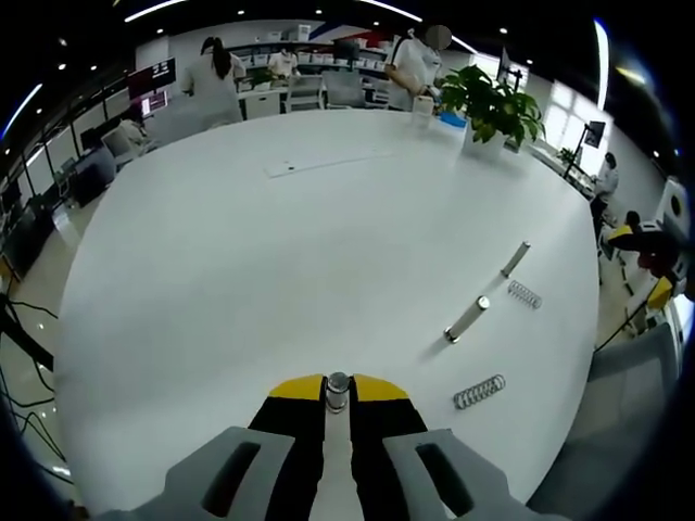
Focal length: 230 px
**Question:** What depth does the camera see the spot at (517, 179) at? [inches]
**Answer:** 21.8 in

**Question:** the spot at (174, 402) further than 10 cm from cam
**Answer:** yep

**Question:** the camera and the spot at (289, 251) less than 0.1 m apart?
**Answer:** nope

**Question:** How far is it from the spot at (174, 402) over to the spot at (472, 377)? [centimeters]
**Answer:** 26.2 cm

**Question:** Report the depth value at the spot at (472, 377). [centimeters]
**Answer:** 16.7 cm

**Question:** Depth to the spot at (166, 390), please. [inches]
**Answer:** 5.4 in

